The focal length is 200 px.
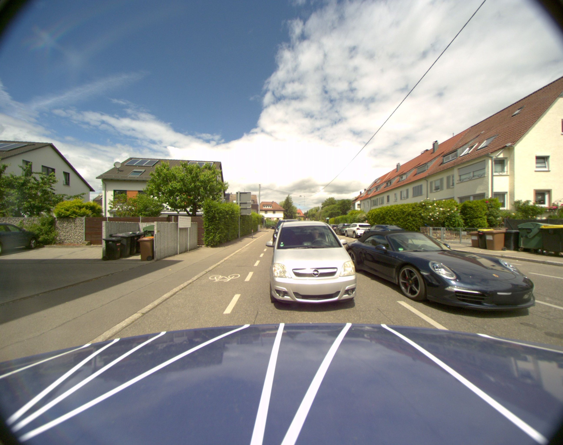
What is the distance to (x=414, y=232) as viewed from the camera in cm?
1746

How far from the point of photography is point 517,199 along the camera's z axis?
16269 mm

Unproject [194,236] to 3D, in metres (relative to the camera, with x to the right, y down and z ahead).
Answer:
(-5.19, 0.71, 11.66)

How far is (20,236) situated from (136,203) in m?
7.52

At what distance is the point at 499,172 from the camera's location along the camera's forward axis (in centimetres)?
1695

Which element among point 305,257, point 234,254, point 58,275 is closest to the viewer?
point 305,257

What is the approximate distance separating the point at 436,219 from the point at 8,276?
23.3 m

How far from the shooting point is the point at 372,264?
510 cm

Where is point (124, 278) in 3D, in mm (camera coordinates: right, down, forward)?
(-4962, 1672, 6215)

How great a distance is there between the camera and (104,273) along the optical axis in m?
6.64

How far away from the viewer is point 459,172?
65.6ft

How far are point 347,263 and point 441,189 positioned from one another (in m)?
28.0

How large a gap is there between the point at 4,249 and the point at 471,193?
3297 cm

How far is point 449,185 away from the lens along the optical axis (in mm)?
23077

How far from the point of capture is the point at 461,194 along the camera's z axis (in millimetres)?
19633

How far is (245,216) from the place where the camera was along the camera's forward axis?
21.5 meters

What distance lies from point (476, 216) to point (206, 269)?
20088mm

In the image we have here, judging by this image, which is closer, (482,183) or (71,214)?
(71,214)

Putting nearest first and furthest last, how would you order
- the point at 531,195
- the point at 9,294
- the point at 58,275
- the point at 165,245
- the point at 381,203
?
1. the point at 9,294
2. the point at 58,275
3. the point at 165,245
4. the point at 531,195
5. the point at 381,203

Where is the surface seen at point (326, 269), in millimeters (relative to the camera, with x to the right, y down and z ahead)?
(781, 797, 3496)

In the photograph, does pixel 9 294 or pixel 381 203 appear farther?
pixel 381 203

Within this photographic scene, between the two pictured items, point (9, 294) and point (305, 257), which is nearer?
point (305, 257)

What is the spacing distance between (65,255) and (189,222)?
6474 mm
